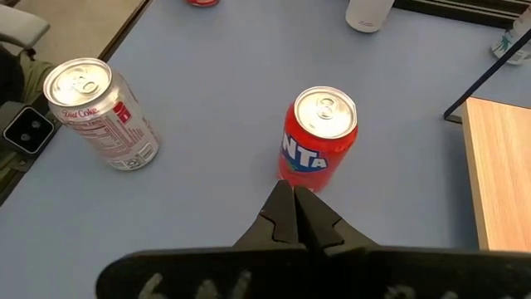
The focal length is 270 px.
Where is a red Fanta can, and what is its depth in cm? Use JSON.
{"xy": [319, 136], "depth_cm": 21.9}
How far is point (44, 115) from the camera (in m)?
0.333
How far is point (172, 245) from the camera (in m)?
0.289
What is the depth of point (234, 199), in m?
0.317
